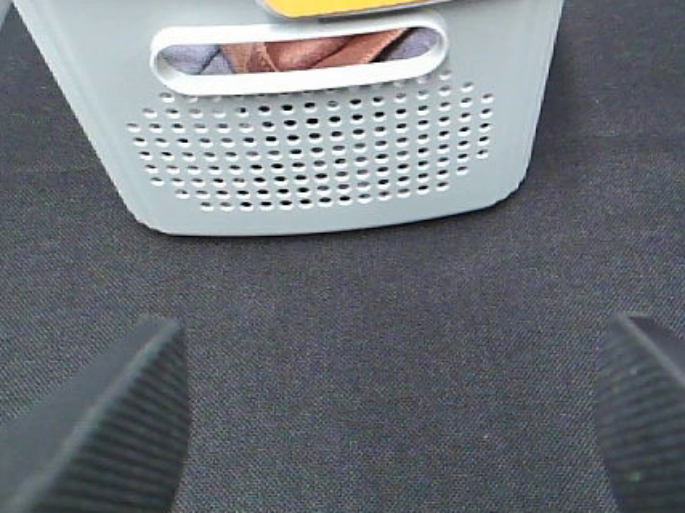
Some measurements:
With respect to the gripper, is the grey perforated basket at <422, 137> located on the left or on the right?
right

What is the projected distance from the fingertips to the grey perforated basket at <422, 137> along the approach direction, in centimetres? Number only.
26.0

